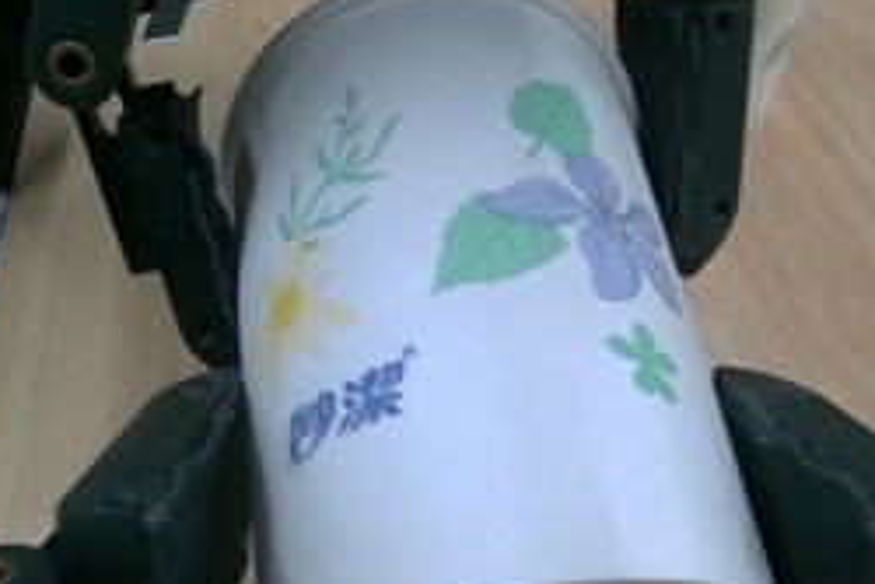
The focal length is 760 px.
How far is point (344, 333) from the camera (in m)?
0.08
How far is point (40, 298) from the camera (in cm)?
29.9
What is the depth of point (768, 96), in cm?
28.5
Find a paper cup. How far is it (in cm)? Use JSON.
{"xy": [516, 582], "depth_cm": 5.8}
